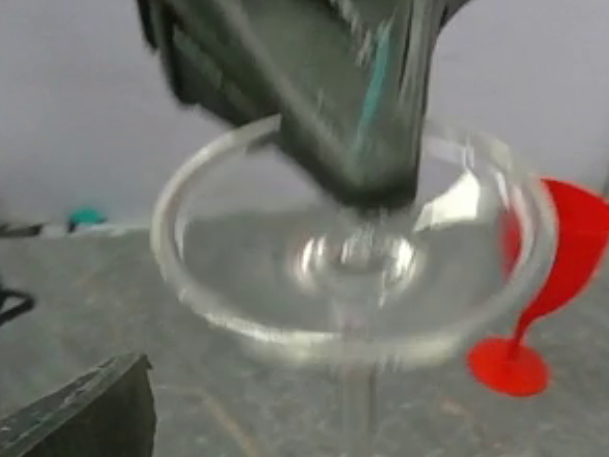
Along the viewing direction, how far away is the point at (277, 21)? -> 188 mm
how much behind the point at (456, 312) is the point at (42, 3) -> 662 mm
Does the point at (221, 289) appear closer to the camera than the point at (514, 368) in this picture? (Y/N) -> Y
Depth-wise, the point at (433, 271) or the point at (316, 19): which comes first? -> the point at (433, 271)
Using depth, how far is the point at (277, 21) from the point at (42, 3)? -> 667 mm
